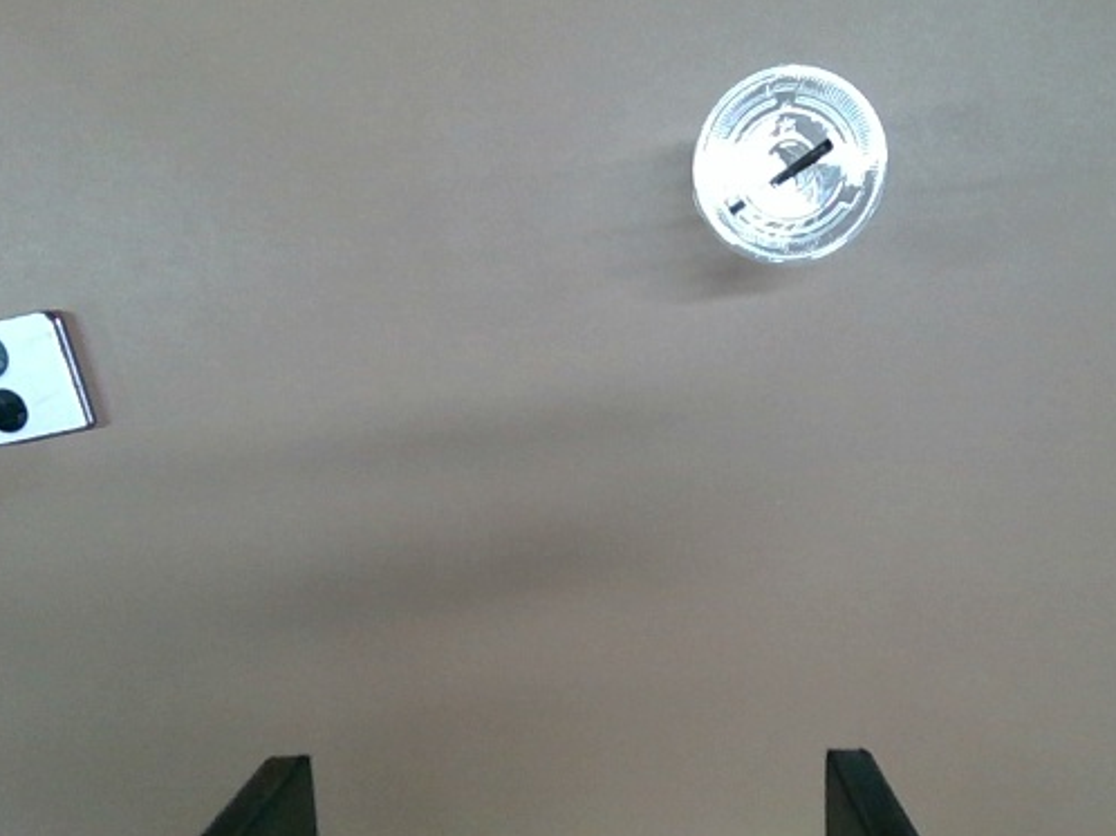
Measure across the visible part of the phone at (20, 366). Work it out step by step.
Actual size ≈ 8.3 cm
Edge pixels: (5, 319), (42, 434)
Size in pixels = √((42 - 5)² + (434 - 319)²) = 121 px
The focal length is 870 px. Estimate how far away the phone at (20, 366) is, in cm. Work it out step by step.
Distance from the camera = focal length × actual size / size in pixels = 870 × 8.3 / 121 = 59.7 cm
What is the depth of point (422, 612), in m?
0.656
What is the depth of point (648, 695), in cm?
66.0
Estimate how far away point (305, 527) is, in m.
0.646
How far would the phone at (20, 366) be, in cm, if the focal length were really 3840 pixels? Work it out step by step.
Distance from the camera = focal length × actual size / size in pixels = 3840 × 8.3 / 121 = 263.4 cm
